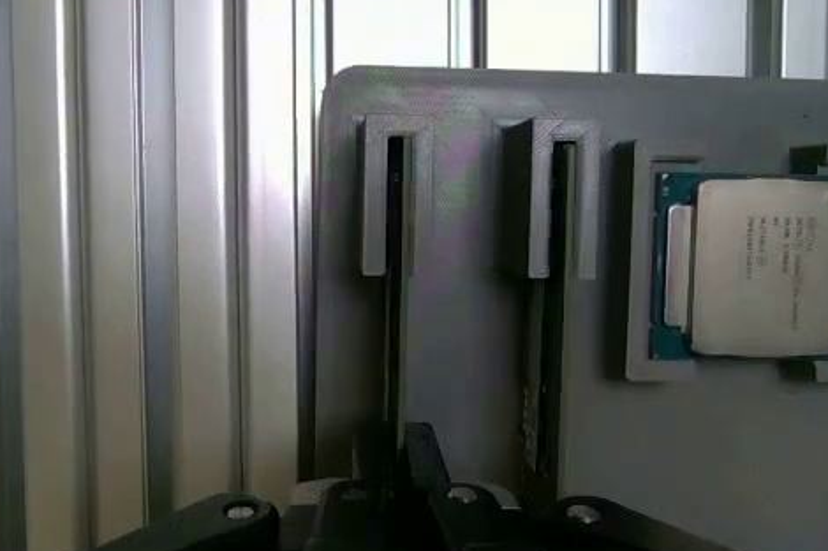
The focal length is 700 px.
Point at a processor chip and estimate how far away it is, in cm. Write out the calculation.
Position in the image: (770, 236)
Edges: (765, 355), (773, 178)
Apparent size = sqrt((773 - 765)^2 + (355 - 178)^2) = 177 px
Actual size: about 4.2 cm
Depth = focal length * actual size / apparent size = 700 * 4.2 / 177 = 16.6 cm
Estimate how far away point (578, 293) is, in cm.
17.2
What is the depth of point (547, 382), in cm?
16.0
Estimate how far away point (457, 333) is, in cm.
17.2
